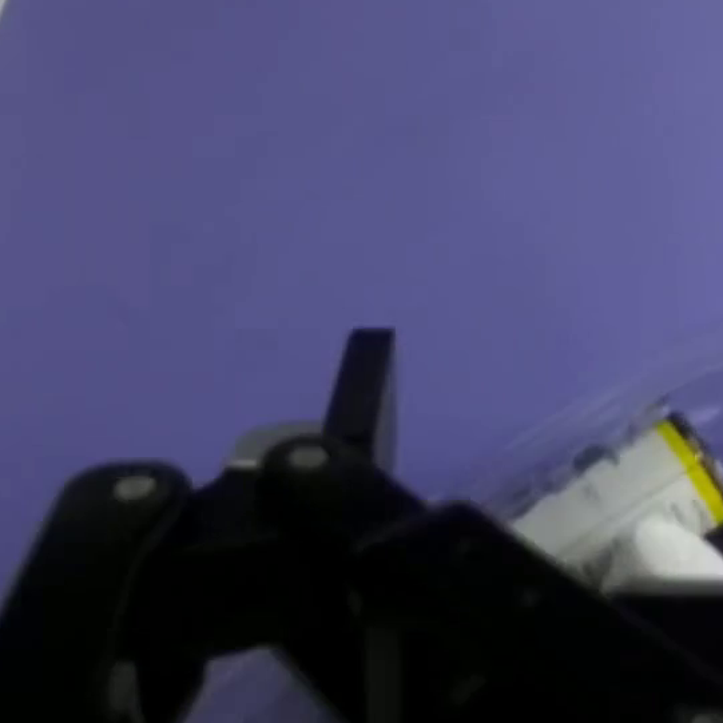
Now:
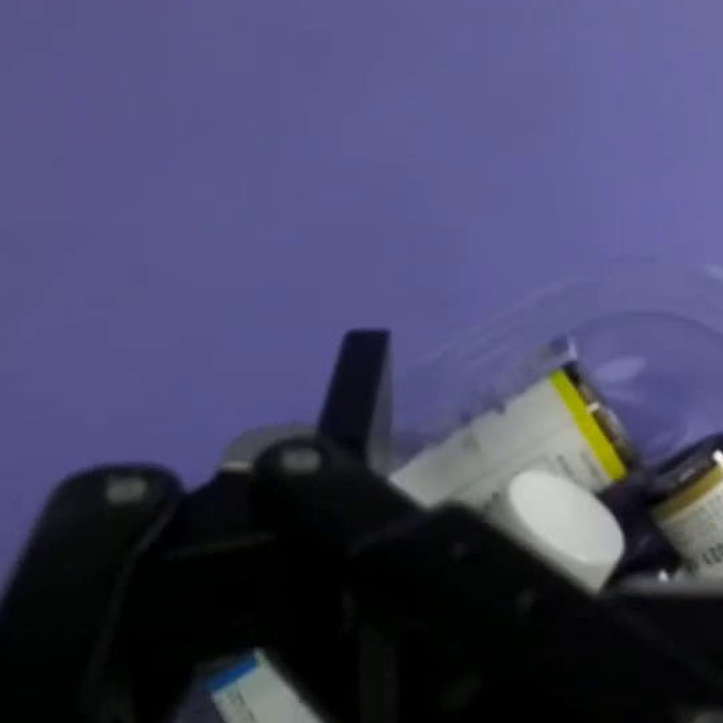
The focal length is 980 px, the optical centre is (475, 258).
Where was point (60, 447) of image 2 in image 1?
hidden
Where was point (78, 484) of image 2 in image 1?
on the gripper
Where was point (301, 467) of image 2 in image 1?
on the gripper
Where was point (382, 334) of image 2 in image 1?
on the gripper
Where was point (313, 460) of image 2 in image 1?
on the gripper
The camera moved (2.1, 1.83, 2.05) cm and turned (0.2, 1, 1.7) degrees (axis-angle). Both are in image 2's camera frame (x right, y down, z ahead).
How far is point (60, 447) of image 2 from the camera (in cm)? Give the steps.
Match in image 1: hidden, so can't triangulate
Depth ≈ 23.6 cm
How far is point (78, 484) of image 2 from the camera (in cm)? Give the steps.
Match in image 1: it moves with the camera, so can't triangulate
Depth ≈ 10.8 cm
